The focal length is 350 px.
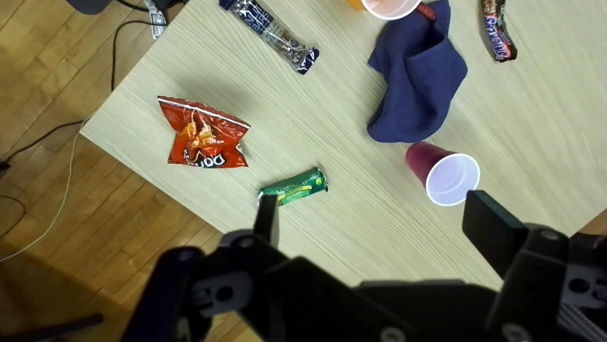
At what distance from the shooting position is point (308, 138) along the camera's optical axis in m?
0.620

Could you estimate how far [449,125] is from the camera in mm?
650

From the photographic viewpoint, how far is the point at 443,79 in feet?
1.718

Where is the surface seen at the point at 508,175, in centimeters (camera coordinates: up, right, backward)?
(-1.8, 41.5, -71.1)

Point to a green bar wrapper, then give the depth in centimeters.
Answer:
(298, 184), 62.0 centimeters

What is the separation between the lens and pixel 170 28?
20.53 inches

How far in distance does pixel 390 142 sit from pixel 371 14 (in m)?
0.210

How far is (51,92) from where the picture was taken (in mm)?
1187

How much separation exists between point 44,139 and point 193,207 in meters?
0.960

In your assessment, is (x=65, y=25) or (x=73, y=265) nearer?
(x=65, y=25)

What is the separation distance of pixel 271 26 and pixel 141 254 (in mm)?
1279

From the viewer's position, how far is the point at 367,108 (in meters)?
0.615

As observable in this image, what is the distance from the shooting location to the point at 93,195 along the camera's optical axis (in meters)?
1.339

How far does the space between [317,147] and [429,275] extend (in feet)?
1.347

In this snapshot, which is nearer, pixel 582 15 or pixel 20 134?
pixel 582 15

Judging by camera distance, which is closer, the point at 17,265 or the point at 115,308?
the point at 17,265

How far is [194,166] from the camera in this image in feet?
1.848

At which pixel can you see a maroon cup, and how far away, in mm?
(428,161), 573 mm

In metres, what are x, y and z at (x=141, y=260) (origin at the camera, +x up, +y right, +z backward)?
(-0.394, -0.703, -1.469)
